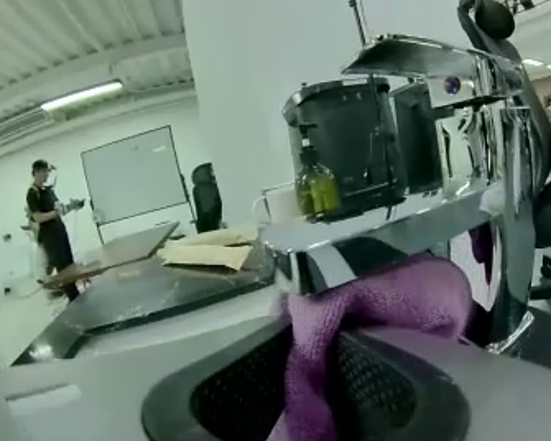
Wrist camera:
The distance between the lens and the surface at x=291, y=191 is 41 cm.
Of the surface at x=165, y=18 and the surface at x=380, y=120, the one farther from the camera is the surface at x=165, y=18.
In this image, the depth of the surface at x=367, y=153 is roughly 114 cm.
